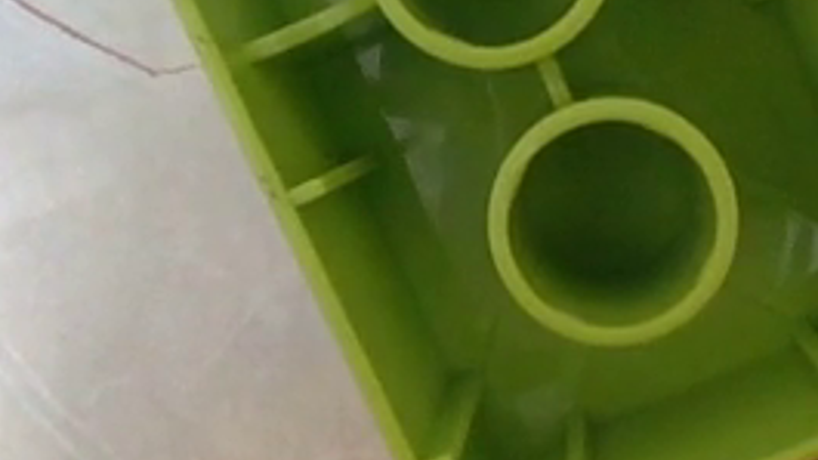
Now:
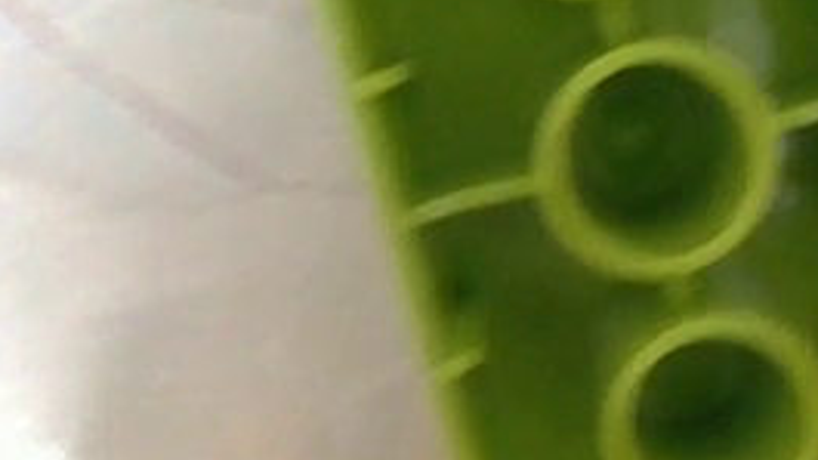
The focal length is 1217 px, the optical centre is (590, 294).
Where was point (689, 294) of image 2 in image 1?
[563, 87]
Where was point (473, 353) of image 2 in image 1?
[334, 168]
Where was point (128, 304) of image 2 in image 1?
[38, 210]
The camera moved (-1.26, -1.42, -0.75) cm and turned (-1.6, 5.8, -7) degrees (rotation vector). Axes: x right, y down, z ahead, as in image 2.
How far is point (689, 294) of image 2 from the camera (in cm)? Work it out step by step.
Match in image 1: (563, 87)
Lens distortion: small
Corrected for the turn = (563, 87) rotated by (1.6, -5.8, 7) degrees = (467, 41)
Parallax in y = 41 - 294 = -253 px
Pixels from centre = 41 - 294 = -253 px
Depth = (focal length * move down - pixels from centre * move ahead) / parallax = (1217 * (-1.42) - (-253) * (-0.75)) / (-253) = (-1728.14 - 189.75) / (-253) = -1917.89 / (-253) = 7.6 cm
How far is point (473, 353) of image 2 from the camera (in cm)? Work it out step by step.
Match in image 1: (334, 168)
Lens distortion: small
Corrected for the turn = (334, 168) rotated by (1.6, -5.8, 7) degrees = (221, 91)
Parallax in y = 91 - 353 = -262 px
Pixels from centre = 91 - 294 = -203 px
Depth = (focal length * move down - pixels from centre * move ahead) / parallax = (1217 * (-1.42) - (-203) * (-0.75)) / (-262) = (-1728.14 - 152.25) / (-262) = -1880.39 / (-262) = 7.2 cm
